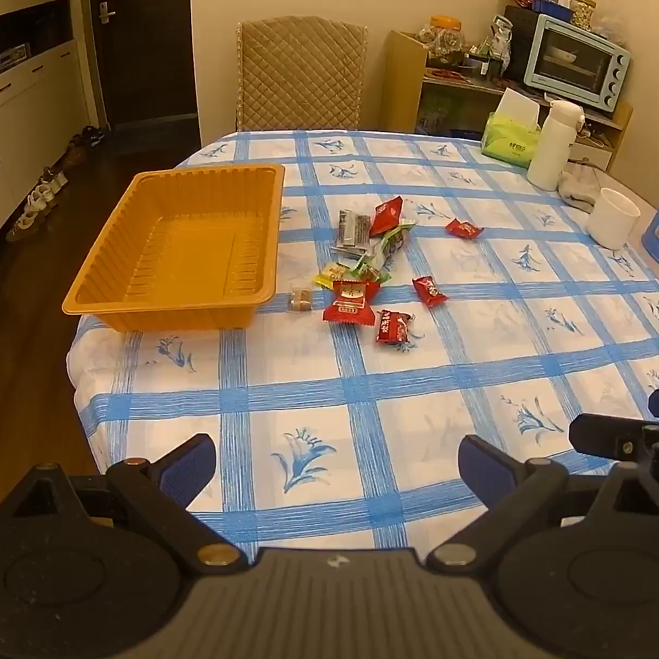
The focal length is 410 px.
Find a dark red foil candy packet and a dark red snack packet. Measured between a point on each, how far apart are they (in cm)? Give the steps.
Dark red foil candy packet: pixel (352, 307), depth ≈ 40.2 cm
Dark red snack packet: pixel (427, 292), depth ≈ 44.2 cm
Difference across the image ≈ 8.8 cm
Depth difference = 44.2 − 40.2 = 4.0 cm
Straight-line distance = √(difference across the image² + depth difference²) = √(8.8² + 4.0²) = 9.7 cm
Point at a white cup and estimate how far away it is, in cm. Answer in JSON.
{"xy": [613, 216], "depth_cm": 53.3}
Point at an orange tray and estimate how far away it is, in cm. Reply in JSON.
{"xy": [183, 255], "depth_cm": 48.0}
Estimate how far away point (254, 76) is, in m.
1.112
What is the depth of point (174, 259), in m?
0.475
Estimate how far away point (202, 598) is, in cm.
4.6
